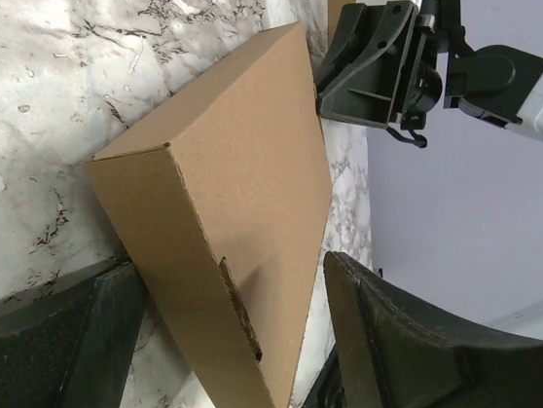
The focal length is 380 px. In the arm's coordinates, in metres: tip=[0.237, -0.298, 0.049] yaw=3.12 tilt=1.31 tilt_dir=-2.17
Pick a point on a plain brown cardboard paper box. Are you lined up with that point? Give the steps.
Plain brown cardboard paper box: at (213, 190)
Where the gripper would land if lowered vertically: (236, 259)
Gap right in the image ≈ -0.029 m
Gap up in the image ≈ 0.023 m
Image right, in the arm's axes = (cos(yaw), sin(yaw)) = (cos(3.12), sin(3.12)) = (-1.000, 0.022)
Image up, in the arm's axes = (-sin(yaw), cos(yaw)) = (-0.022, -1.000)
Move = gap right × image right + gap up × image up = -0.029 × (-1.000, 0.022) + 0.023 × (-0.022, -1.000) = (0.028, -0.024) m
Goal = tip + move = (0.237, -0.298) + (0.028, -0.024) = (0.265, -0.322) m
Length of the move = √(0.028² + (-0.024)²) = 0.037 m
Lined up (within 0.02 m)? 0.037 ≥ 0.02, so no
